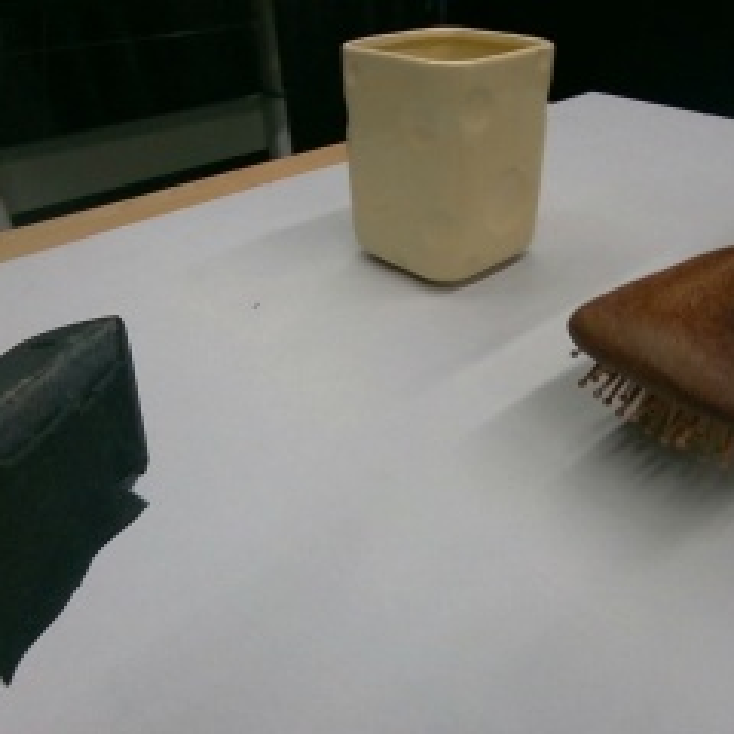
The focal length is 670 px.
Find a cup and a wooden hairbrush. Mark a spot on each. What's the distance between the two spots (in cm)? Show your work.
Cup: at (448, 84), depth ≈ 28.1 cm
Wooden hairbrush: at (698, 337), depth ≈ 21.3 cm
Offset in the image plane ≈ 13.6 cm
Depth offset = 28.1 − 21.3 = 6.8 cm
Distance = √(offset in the image plane² + depth offset²) = √(13.6² + 6.8²) = 15.2 cm
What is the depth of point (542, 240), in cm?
39.8
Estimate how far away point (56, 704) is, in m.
0.165
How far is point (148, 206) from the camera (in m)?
0.497
